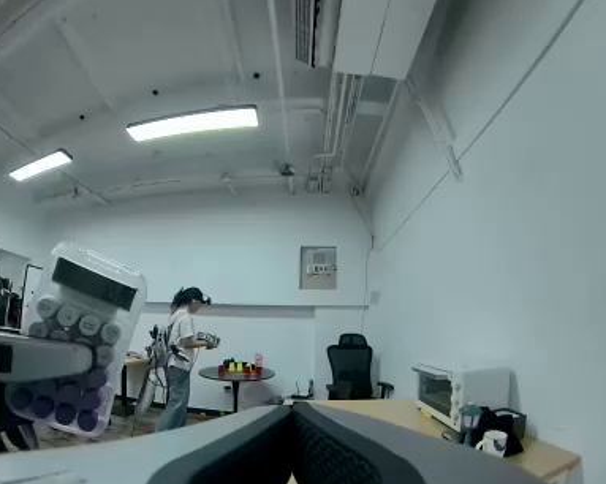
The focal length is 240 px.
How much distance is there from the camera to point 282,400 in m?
2.207

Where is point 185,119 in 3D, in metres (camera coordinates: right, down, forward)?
(-0.914, -1.014, 1.773)

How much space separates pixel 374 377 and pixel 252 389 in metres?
1.440

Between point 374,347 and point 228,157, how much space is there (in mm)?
2825

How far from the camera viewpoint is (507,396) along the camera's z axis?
26.05 inches

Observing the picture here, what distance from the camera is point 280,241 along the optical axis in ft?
9.697

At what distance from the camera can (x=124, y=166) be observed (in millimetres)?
2808

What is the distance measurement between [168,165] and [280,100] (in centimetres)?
182.4

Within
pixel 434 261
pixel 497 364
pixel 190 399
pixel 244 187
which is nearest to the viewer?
pixel 497 364

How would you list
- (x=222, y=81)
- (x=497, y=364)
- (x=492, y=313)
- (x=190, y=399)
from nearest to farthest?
(x=497, y=364)
(x=492, y=313)
(x=222, y=81)
(x=190, y=399)

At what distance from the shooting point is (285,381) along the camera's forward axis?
242.5 cm

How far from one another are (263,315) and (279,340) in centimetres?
35.7

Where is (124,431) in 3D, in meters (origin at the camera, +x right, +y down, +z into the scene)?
(-1.907, 1.877, 1.625)

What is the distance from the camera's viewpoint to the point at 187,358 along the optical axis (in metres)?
1.764

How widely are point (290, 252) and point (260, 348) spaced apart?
1218 millimetres

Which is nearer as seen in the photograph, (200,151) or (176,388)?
(176,388)

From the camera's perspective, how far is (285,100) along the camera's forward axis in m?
2.081

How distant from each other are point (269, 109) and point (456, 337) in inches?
93.03

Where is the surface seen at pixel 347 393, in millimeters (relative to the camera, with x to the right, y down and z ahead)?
(454, 1472, 2030)

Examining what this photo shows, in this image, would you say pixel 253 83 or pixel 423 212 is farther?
pixel 253 83

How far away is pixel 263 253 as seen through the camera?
9.529 feet

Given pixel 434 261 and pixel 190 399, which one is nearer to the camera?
pixel 434 261

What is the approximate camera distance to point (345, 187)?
3.143 m
